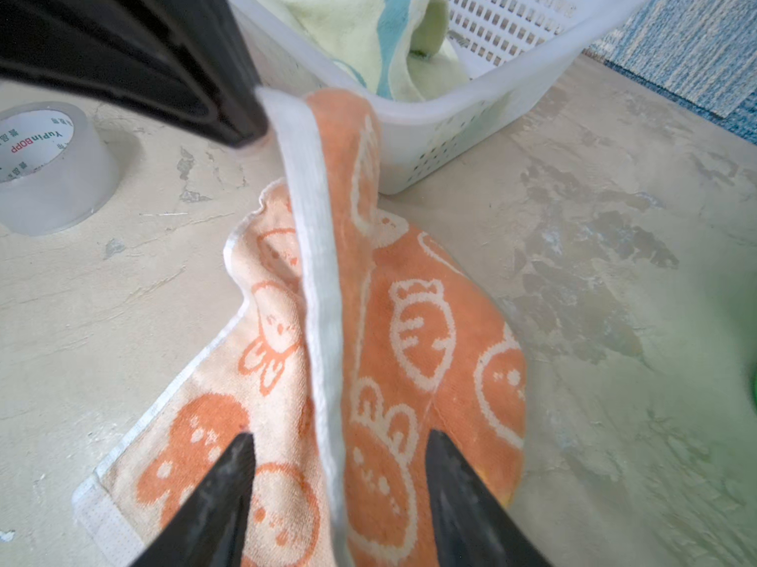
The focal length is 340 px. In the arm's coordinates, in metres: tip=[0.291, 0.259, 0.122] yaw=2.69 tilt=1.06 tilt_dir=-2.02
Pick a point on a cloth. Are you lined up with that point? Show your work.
Cloth: at (417, 351)
Spot straight below the gripper: (337, 456)
Error right in the image: about 0.044 m
Error up in the image: about 0.054 m
Image right, in the arm's axes = (cos(yaw), sin(yaw)) = (cos(2.69), sin(2.69)) = (-0.900, 0.436)
Image up, in the arm's axes = (-sin(yaw), cos(yaw)) = (-0.436, -0.900)
Move = error right * image right + error up * image up = 0.044 * (-0.900, 0.436) + 0.054 * (-0.436, -0.900) = (-0.063, -0.029) m
Target = tip + move = (0.291, 0.259) + (-0.063, -0.029) = (0.228, 0.230) m
Length of the move = sqrt((-0.063)^2 + (-0.029)^2) = 0.069 m
Lined up (within 0.02 m)? 0.069 >= 0.02, so no
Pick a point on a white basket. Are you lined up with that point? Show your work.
White basket: at (536, 16)
Spot straight below the gripper: (337, 456)
Error right in the image: about 0.182 m
Error up in the image: about 0.335 m
Image right, in the arm's axes = (cos(yaw), sin(yaw)) = (cos(2.69), sin(2.69)) = (-0.900, 0.436)
Image up, in the arm's axes = (-sin(yaw), cos(yaw)) = (-0.436, -0.900)
Move = error right * image right + error up * image up = 0.182 * (-0.900, 0.436) + 0.335 * (-0.436, -0.900) = (-0.310, -0.222) m
Target = tip + move = (0.291, 0.259) + (-0.310, -0.222) = (-0.019, 0.037) m
Length of the move = sqrt((-0.310)^2 + (-0.222)^2) = 0.381 m
Lined up (within 0.02 m)? 0.381 >= 0.02, so no
